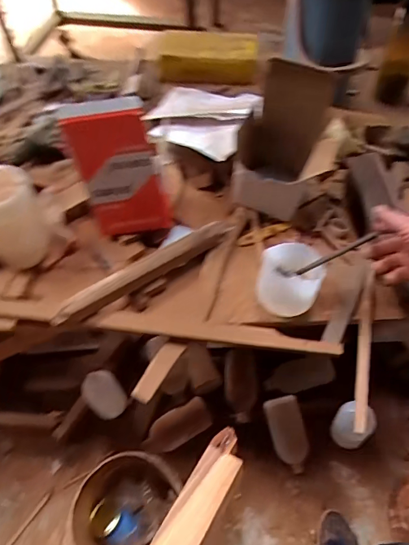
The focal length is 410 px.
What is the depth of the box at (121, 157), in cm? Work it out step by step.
Endpoints: (97, 100), (134, 234)
Physical size: about 21.8 cm
Apparent size = sqrt((134 - 97)^2 + (234 - 100)^2) = 139 px
Distance = focal length * physical size / apparent size = 410 * 21.8 / 139 = 64.3 cm
